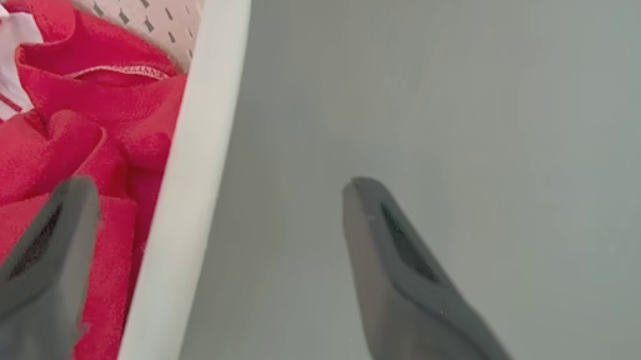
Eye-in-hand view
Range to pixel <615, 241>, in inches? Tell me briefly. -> Somewhere near 9.7 inches.
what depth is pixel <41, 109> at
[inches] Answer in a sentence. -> That's 8.7 inches.
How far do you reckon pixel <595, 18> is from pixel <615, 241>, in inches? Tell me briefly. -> Around 3.6 inches.
